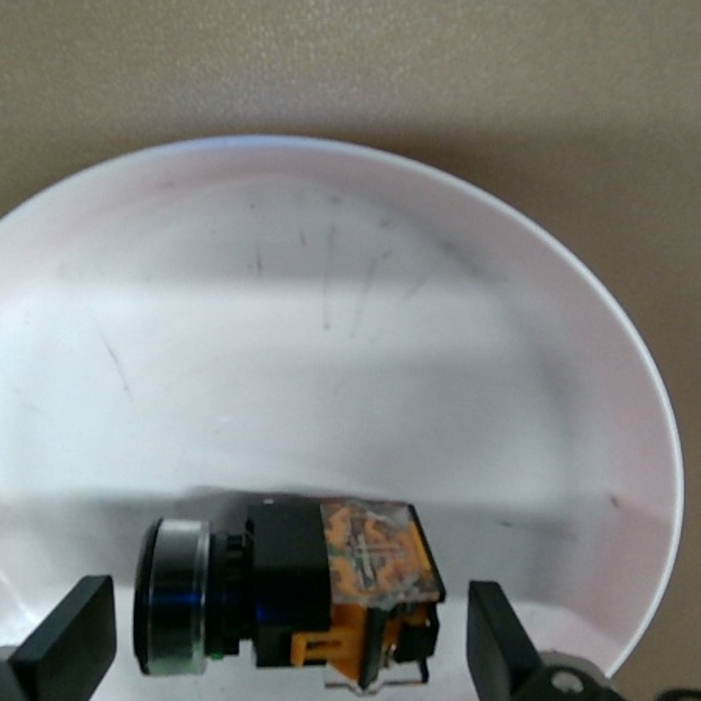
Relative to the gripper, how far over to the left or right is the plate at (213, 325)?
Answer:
The left/right gap between the gripper fingers and the plate at (213, 325) measures 1.8 cm to the left.
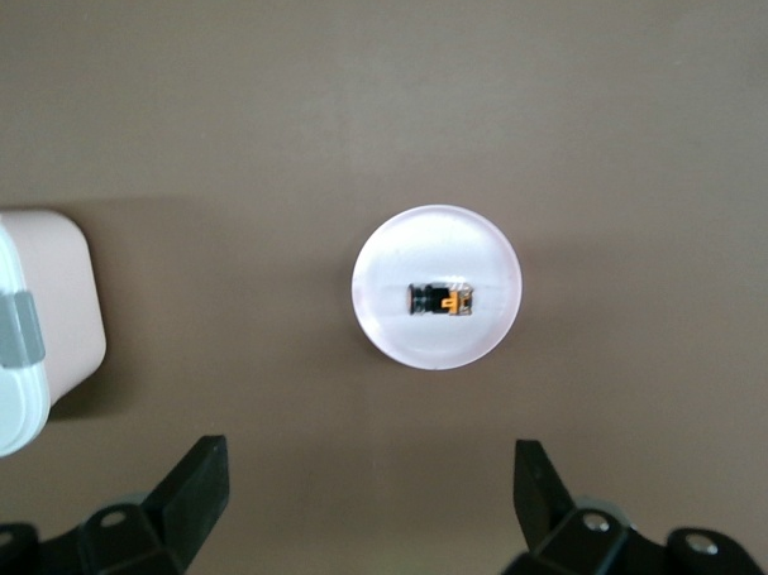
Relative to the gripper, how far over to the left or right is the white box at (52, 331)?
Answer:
The left/right gap between the gripper fingers and the white box at (52, 331) measures 32.4 cm to the left.
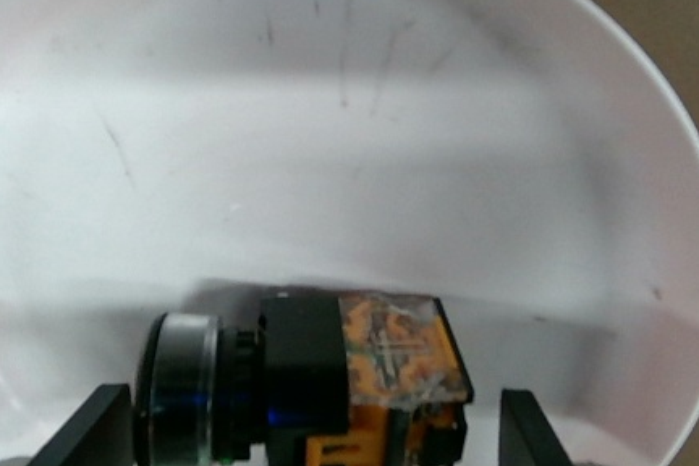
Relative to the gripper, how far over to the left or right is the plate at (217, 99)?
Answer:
The left/right gap between the gripper fingers and the plate at (217, 99) measures 2.1 cm to the left.
